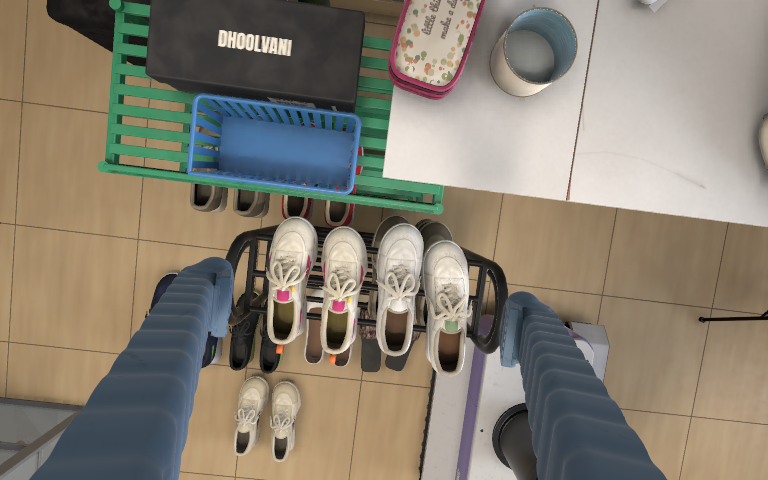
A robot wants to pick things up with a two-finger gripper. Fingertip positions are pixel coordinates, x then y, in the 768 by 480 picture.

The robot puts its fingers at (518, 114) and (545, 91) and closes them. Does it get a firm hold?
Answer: No

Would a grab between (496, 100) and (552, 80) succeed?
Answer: No

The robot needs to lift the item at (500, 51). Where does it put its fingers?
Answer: [[492, 90], [519, 68]]

